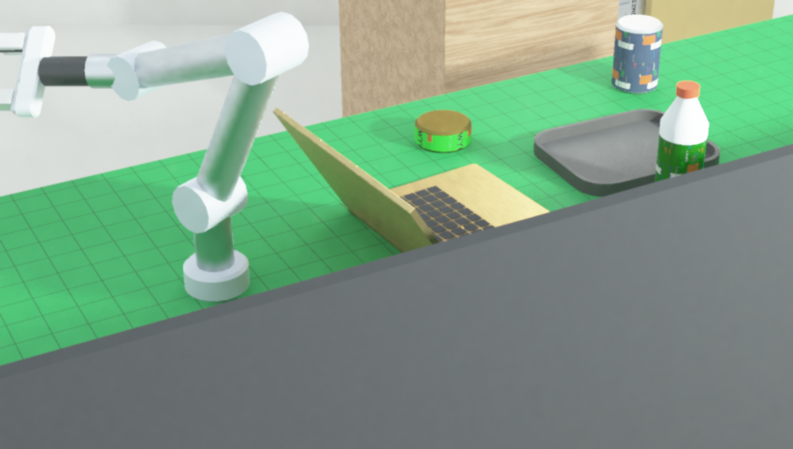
Q1. What depth would a depth sensor at the camera report for the bottle @ (682, 135)? Tell me briefly.
A1. Approximately 1.81 metres.

Q2. What's the camera depth reading for the tray @ (608, 152)? Tell me briefly.
A2. 2.02 metres.

Q3. For this image, determine the depth of the can @ (637, 54). Tell me briefly.
A3. 2.17 metres from the camera.

Q4. For this image, determine the depth of the point at (478, 220). Tell me briefly.
A4. Estimated at 1.83 metres.

Q5. the point at (62, 398) or the point at (766, 86) nearer to camera
Tell me briefly.
A5. The point at (62, 398), I think.

Q6. So how far away from us is the point at (313, 50) in this picture? Tell me briefly.
A6. It's roughly 4.35 metres from the lens.

Q7. Depth of the point at (456, 80) from the viewer? Tell me briefly.
A7. Estimated at 3.08 metres.

